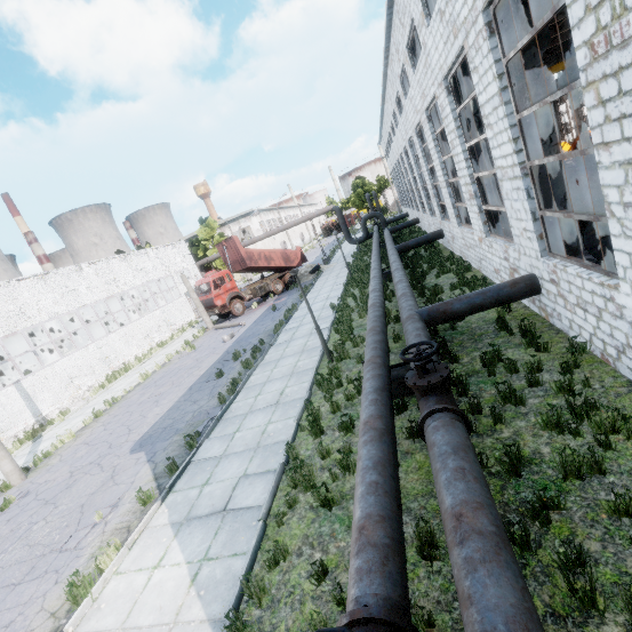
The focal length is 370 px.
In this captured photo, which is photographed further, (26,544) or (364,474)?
(26,544)

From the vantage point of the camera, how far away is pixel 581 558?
3960 mm

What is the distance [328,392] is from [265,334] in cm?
1038

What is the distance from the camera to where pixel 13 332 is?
19727 millimetres

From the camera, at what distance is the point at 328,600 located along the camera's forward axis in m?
4.71

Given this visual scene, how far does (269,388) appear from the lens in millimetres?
12320

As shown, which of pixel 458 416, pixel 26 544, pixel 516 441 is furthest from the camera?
pixel 26 544

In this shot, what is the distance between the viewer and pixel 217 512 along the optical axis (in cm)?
715

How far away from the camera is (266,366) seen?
1457 centimetres

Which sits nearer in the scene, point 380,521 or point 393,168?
point 380,521

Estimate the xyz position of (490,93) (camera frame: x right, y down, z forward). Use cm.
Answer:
(383, -489, 814)

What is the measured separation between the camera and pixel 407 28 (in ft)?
45.1

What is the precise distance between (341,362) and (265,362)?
4242 mm

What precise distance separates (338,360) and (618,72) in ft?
30.3

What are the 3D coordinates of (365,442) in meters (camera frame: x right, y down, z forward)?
(0.72, 1.86, 5.36)

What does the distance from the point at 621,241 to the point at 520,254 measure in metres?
4.57

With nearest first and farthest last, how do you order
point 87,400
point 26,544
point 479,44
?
point 479,44, point 26,544, point 87,400

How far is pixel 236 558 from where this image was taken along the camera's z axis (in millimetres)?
5940

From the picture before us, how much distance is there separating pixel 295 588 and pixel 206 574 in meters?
1.74

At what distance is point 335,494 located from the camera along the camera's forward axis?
646 centimetres

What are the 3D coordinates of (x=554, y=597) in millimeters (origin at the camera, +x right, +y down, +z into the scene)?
(2498, 2947, 3851)

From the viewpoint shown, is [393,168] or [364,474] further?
[393,168]

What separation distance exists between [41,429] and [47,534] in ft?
39.5
